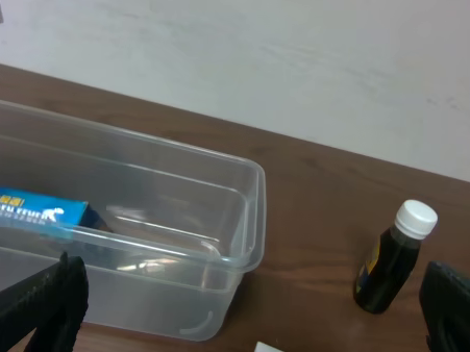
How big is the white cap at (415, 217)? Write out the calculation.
Physical span ≈ 3.1 cm
Opposite edges: (407, 235), (423, 204)
Span in pixels = sqrt((423 - 407)^2 + (235 - 204)^2) = 35 px
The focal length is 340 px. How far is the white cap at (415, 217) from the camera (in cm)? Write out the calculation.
Distance = focal length * physical span / span in pixels = 340 * 3.1 / 35 = 30.1 cm
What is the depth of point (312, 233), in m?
0.402
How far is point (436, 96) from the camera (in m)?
0.573
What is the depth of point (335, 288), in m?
0.336
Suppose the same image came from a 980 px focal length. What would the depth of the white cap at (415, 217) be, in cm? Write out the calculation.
Distance = focal length * physical span / span in pixels = 980 * 3.1 / 35 = 86.8 cm
